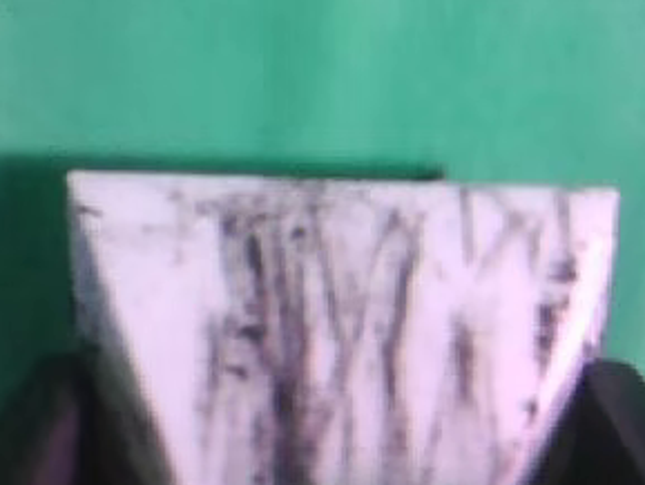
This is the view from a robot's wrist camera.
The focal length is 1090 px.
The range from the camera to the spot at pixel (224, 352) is 10.3 cm.
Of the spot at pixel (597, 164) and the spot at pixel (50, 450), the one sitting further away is the spot at pixel (597, 164).
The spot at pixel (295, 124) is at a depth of 15.6 cm.
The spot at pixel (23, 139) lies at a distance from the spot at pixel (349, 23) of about 4.8 cm.
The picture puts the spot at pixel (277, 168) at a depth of 15.7 cm.
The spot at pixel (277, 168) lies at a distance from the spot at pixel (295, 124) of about 0.7 cm.
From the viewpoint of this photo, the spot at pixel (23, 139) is 15.2 cm away.
